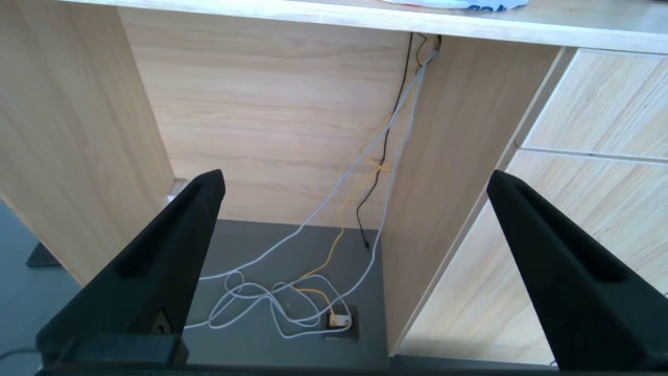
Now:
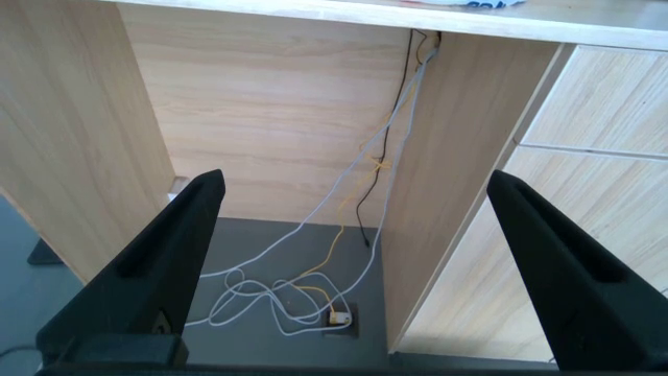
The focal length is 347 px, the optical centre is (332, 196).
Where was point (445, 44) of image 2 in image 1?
[445, 47]
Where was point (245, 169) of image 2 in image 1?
[245, 172]
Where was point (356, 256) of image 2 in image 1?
[356, 258]
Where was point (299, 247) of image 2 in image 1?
[298, 249]
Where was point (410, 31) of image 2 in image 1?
[410, 34]
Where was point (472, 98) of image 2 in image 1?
[473, 101]
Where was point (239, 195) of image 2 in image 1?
[238, 197]
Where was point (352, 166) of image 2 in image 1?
[351, 168]
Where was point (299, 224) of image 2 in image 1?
[298, 226]
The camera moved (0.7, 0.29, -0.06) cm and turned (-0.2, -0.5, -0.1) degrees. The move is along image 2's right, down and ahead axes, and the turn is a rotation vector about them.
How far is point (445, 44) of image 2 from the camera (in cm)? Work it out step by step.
Same point in image 1: (445, 47)
Lens distortion: small
Without the rotation = (445, 47) rotated by (0.2, 0.5, 0.1) degrees = (449, 45)
Parallax in x = 449 - 445 = 4 px, too small to triangulate
Depth by eye ≈ 64.5 cm
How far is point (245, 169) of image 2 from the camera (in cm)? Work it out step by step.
Same point in image 1: (245, 172)
Lens distortion: small
Without the rotation = (245, 172) rotated by (0.2, 0.5, 0.1) degrees = (248, 171)
Parallax in x = 248 - 245 = 3 px, too small to triangulate
Depth by eye ≈ 102.4 cm
